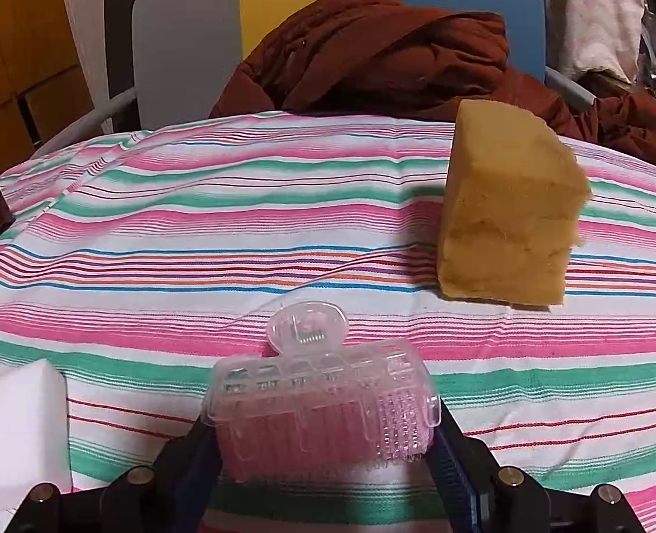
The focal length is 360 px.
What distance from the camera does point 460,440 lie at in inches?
3.29

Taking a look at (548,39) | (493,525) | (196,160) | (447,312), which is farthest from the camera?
(548,39)

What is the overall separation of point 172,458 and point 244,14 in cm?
97.5

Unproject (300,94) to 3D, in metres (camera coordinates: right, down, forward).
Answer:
(-0.027, -0.173, 0.330)

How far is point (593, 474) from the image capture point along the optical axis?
8.5 centimetres

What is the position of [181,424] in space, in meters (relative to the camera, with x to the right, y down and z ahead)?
(-0.055, 0.057, 0.116)

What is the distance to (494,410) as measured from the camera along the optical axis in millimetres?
113

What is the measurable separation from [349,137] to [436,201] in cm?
11.5

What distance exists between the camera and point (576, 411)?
0.11m

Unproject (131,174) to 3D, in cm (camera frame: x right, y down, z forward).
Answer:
(-17.0, -8.4, 27.4)

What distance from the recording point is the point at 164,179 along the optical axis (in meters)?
0.27

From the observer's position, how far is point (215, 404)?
3.64 inches

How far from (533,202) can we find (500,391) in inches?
2.79

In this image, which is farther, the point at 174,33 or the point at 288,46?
the point at 174,33

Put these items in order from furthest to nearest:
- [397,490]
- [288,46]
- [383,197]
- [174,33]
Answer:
1. [174,33]
2. [288,46]
3. [383,197]
4. [397,490]

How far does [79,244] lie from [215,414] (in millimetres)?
197

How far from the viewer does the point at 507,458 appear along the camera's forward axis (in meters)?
0.10

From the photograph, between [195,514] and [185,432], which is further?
[185,432]

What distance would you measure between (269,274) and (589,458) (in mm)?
164

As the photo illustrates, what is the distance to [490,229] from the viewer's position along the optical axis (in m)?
0.12

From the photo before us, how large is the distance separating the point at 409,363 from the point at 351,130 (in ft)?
0.83

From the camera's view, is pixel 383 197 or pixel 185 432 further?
pixel 383 197

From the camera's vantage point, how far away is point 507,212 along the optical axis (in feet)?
0.39
